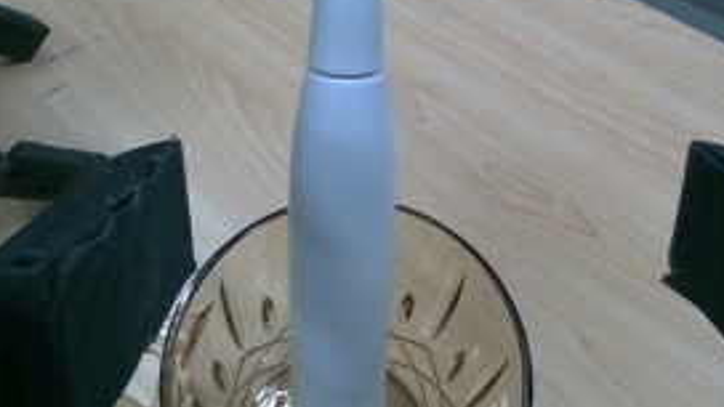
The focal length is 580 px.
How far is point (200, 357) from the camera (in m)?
0.131
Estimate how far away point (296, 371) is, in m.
0.141
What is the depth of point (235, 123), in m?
0.288
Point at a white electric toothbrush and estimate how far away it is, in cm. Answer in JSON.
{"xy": [342, 168], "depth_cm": 11.5}
